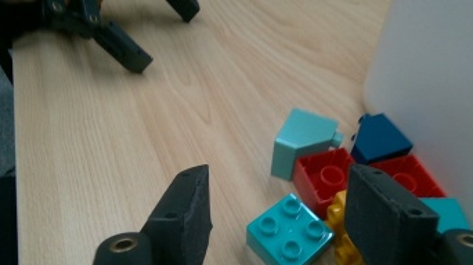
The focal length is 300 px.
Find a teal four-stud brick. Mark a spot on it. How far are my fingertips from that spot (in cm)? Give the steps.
Where the fingertips would meet: pixel (277, 183), depth ≈ 11.2 cm
Teal four-stud brick: pixel (291, 236), depth ≈ 14.5 cm
Forward = object depth - fingertip depth = 14.5 - 11.2 = 3.3 cm
Right of the fingertips ≈ 0.9 cm
Down from the fingertips ≈ 2.8 cm
Distance = √(forward² + right² + down²) = √(3.3² + 0.9² + 2.8²) = 4.4 cm
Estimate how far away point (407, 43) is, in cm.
16.1
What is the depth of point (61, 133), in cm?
20.8
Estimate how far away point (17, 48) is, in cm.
27.0
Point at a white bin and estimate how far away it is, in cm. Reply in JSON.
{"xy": [466, 104], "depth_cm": 13.7}
